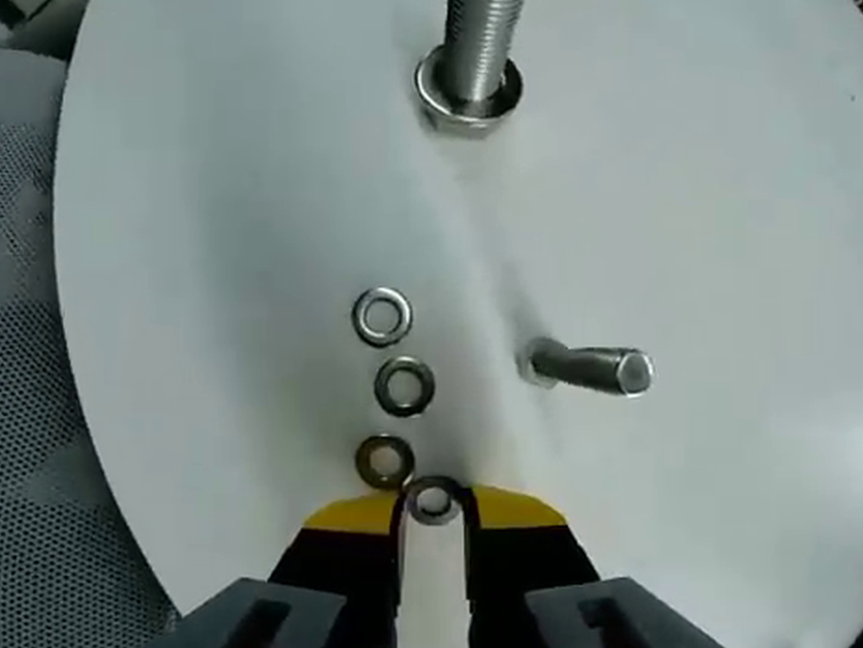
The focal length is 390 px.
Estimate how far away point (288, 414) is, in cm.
12.6
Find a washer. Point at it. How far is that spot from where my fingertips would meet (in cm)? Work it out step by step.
Where the fingertips would meet: pixel (453, 478), depth ≈ 12.8 cm
Washer: pixel (375, 298), depth ≈ 12.8 cm
Ahead = object depth - fingertip depth = 12.8 - 12.8 = 0.0 cm
Right of the fingertips ≈ -2.6 cm
Down from the fingertips ≈ -6.2 cm
Distance = √(ahead² + right² + down²) = √(0.0² + (-2.6)² + (-6.2)²) = 6.7 cm
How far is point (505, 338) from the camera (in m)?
0.13
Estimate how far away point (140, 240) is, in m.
0.13
